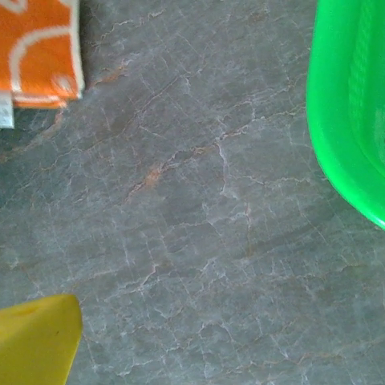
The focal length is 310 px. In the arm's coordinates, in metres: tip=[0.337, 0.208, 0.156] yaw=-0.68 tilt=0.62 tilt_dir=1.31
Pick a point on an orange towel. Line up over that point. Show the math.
Orange towel: at (24, 48)
Where the gripper would land: (290, 257)
Gap right in the image ≈ -0.209 m
Gap up in the image ≈ 0.166 m
Image right, in the arm's axes = (cos(yaw), sin(yaw)) = (cos(-0.68), sin(-0.68)) = (0.778, -0.629)
Image up, in the arm's axes = (-sin(yaw), cos(yaw)) = (0.629, 0.778)
Move = gap right × image right + gap up × image up = -0.209 × (0.778, -0.629) + 0.166 × (0.629, 0.778) = (-0.058, 0.261) m
New position = tip + move = (0.337, 0.208) + (-0.058, 0.261) = (0.279, 0.469) m
Length of the move = √((-0.058)² + 0.261²) = 0.267 m
Lined up before the move (within 0.02 m)? 0.267 ≥ 0.02, so no
